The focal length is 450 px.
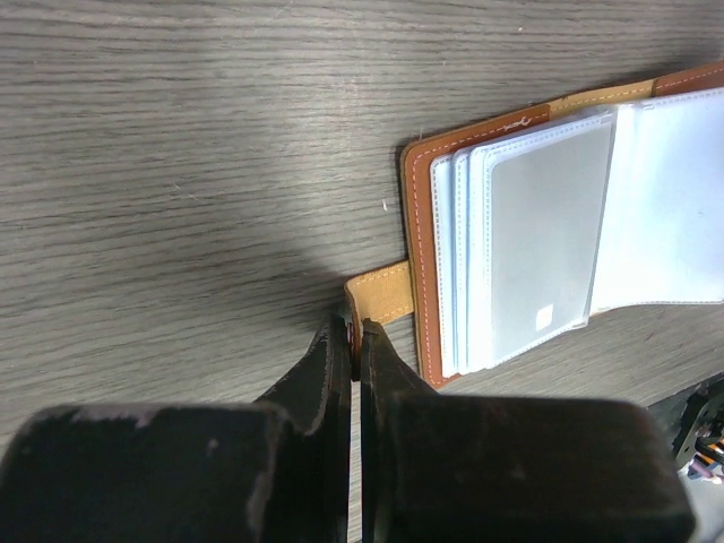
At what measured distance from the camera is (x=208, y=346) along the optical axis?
0.441 ft

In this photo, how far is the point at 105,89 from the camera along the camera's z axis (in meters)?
0.095

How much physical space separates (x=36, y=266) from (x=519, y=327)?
160 millimetres

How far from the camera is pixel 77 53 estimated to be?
91 millimetres

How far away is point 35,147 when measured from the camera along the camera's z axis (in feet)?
0.310

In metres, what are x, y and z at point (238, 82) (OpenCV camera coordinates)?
(-0.030, -0.046, 0.106)

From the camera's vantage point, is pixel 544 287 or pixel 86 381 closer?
pixel 86 381

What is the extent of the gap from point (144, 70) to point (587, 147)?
13.7 centimetres

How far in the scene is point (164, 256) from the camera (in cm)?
11.7

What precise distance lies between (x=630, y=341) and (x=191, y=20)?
0.870 feet

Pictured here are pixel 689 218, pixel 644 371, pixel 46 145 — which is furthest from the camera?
pixel 644 371

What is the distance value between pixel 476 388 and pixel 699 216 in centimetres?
11.7

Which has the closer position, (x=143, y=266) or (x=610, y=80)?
(x=143, y=266)

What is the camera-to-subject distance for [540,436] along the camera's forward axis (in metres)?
0.033

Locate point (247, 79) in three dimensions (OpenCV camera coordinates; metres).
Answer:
(-0.028, -0.047, 0.107)

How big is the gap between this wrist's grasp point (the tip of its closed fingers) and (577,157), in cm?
9.6

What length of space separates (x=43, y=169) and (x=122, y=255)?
2.6cm

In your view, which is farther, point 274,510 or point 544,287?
point 544,287

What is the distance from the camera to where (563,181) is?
0.154m

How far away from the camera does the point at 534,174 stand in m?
0.146

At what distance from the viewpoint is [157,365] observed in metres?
0.130

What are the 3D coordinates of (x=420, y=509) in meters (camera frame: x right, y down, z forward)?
(0.004, 0.016, 0.030)

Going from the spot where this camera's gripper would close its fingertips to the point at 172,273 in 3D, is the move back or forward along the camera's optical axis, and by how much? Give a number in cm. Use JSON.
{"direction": "back", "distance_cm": 3.0}

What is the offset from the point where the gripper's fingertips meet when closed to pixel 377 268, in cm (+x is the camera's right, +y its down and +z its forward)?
(0.8, -2.0, 0.0)

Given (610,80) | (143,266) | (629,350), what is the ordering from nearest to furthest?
(143,266) < (610,80) < (629,350)

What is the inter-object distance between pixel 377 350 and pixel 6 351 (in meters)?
0.093

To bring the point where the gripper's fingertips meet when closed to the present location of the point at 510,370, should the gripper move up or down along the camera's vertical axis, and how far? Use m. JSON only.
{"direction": "down", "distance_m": 0.028}
